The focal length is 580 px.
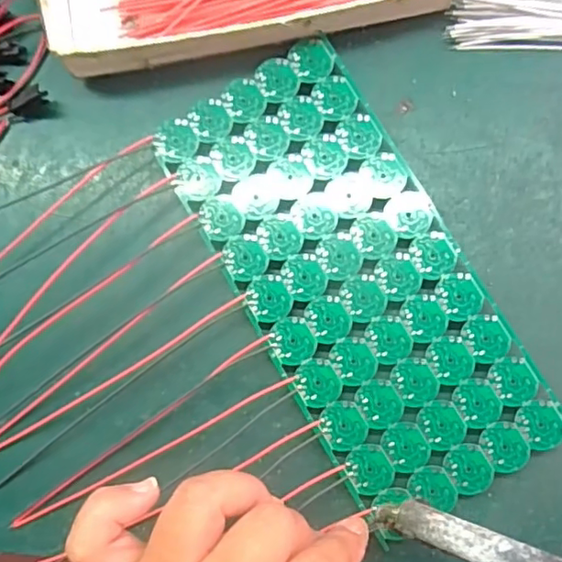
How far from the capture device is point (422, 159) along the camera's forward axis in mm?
277

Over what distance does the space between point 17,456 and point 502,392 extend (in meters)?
0.224

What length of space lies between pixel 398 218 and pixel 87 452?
179 mm

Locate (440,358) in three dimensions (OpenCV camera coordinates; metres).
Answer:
(0.071, 0.034, 0.249)

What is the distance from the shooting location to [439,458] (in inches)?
9.47

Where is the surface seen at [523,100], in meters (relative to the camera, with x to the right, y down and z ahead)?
(0.116, -0.086, 0.274)

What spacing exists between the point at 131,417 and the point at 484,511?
16.6 centimetres

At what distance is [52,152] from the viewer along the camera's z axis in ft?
1.009

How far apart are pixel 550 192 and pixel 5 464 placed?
0.928 ft

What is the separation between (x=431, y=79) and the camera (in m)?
0.283

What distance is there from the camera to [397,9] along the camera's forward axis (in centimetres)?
27.7

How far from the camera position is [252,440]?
26.3cm

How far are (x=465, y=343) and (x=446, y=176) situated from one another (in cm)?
8.1

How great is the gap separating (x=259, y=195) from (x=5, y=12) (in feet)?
0.514

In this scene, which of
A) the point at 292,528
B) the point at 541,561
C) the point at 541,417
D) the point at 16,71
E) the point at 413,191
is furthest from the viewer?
the point at 16,71

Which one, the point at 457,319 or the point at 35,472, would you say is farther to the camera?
the point at 35,472

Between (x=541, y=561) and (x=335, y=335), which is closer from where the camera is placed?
(x=541, y=561)

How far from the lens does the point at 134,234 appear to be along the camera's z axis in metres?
0.299

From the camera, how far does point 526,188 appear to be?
266 mm

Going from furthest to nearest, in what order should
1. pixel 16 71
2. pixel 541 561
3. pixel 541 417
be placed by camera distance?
1. pixel 16 71
2. pixel 541 417
3. pixel 541 561

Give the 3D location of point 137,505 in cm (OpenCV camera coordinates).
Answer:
(-5.0, 8.1, 20.9)

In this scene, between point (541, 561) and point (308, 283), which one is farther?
point (308, 283)

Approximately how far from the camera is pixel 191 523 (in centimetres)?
19.9
